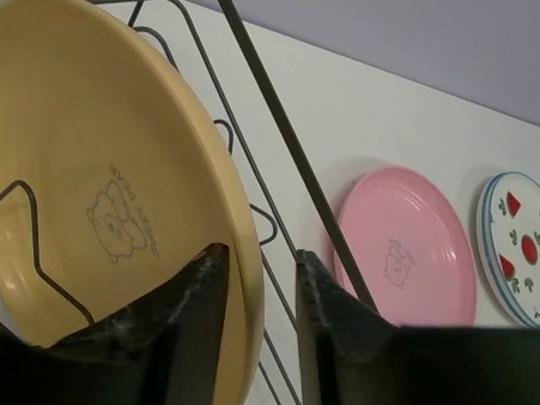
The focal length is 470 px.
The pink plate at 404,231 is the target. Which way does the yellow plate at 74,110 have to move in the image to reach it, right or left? right
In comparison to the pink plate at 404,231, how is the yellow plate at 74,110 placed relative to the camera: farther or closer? closer
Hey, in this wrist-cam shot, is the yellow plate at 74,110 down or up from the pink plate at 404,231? up
